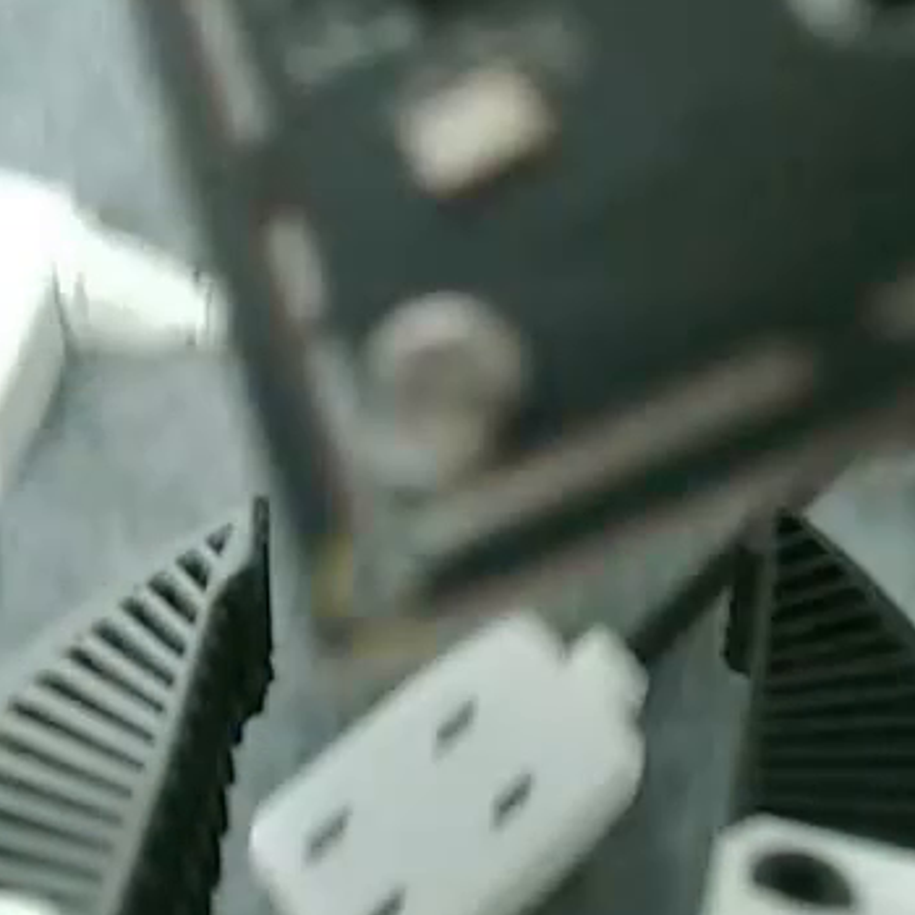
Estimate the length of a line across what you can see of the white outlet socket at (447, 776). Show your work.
True size ≈ 3.2 cm
Endpoints: (385, 702), (545, 894)
Apparent size = √((545 - 385)² + (894 - 702)²) = 250 px
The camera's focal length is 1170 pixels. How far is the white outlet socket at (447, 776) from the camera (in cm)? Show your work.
Distance from the camera = focal length · true size / apparent size = 1170 · 3.2 / 250 = 15.0 cm
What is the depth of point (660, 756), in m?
0.175
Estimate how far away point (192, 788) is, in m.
0.093
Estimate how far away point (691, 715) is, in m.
0.178
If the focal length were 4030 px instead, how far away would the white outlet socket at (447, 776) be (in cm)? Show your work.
Distance from the camera = focal length · true size / apparent size = 4030 · 3.2 / 250 = 51.6 cm
